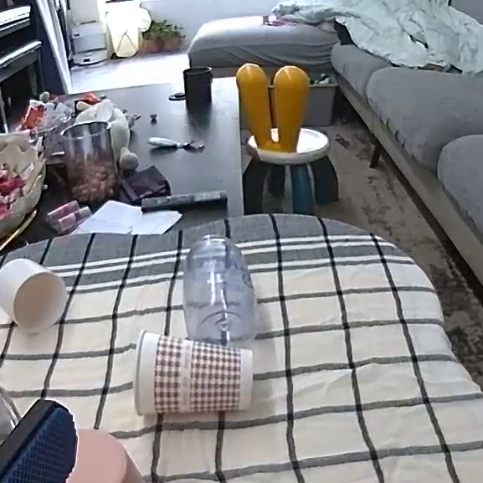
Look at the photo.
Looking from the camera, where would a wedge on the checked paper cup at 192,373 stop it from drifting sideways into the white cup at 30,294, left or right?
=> left
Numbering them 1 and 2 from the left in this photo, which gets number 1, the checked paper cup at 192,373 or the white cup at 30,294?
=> the white cup
